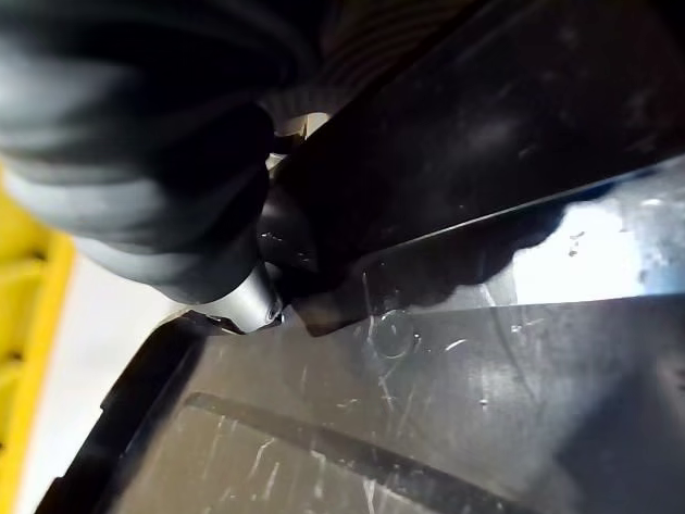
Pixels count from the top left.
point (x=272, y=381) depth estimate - 12.2 cm.
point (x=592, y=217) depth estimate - 7.8 cm.
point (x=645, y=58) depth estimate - 7.6 cm.
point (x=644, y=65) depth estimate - 7.6 cm.
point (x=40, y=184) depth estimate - 5.5 cm.
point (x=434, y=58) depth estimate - 9.4 cm.
